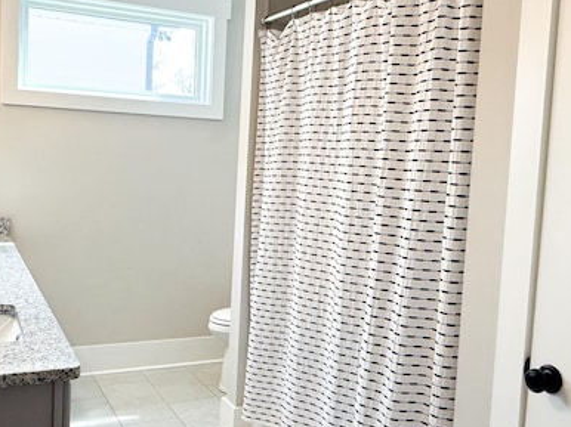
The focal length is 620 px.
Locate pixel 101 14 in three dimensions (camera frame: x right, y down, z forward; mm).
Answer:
(-1035, -1121, 3421)

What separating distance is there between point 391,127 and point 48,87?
2.25m

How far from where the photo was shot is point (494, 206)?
1.45 metres

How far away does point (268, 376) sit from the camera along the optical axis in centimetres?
255

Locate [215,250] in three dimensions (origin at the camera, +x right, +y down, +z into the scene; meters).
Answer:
(-0.44, 0.23, 3.81)

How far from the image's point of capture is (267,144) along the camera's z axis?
2.62 m

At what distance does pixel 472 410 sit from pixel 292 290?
1006mm

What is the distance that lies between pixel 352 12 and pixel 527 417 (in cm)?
136

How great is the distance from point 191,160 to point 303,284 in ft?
5.30

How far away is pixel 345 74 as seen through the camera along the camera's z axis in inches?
84.3

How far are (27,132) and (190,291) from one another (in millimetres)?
1318

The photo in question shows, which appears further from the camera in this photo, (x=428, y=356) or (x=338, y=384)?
(x=338, y=384)

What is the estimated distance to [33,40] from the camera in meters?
3.30

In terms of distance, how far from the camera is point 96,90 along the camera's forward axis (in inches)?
136

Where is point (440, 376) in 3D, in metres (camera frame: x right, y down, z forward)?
(0.41, 0.43, 1.64)

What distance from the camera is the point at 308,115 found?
2.31m

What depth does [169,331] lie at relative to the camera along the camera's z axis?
3741 mm

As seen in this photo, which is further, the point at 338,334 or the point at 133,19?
the point at 133,19

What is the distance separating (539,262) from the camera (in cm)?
135

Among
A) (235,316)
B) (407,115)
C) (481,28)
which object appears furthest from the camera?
(235,316)

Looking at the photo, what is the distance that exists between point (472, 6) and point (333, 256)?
0.95 metres

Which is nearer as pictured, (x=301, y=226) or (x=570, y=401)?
(x=570, y=401)

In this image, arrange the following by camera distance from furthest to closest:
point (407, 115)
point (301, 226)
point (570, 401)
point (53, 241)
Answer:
1. point (53, 241)
2. point (301, 226)
3. point (407, 115)
4. point (570, 401)
